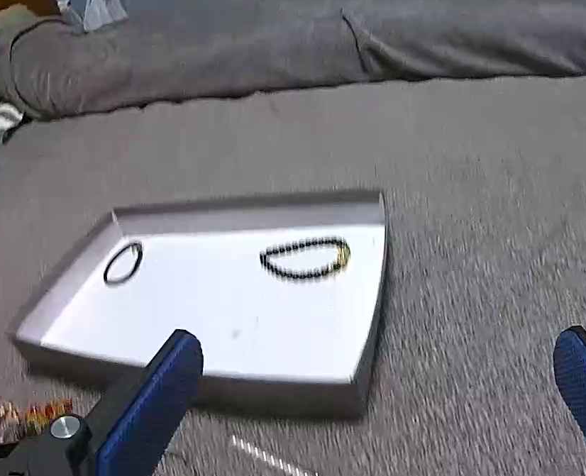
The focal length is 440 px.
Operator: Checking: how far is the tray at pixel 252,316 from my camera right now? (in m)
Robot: Around 0.314 meters
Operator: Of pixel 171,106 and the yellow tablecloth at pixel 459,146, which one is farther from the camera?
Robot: No yellow tablecloth in view
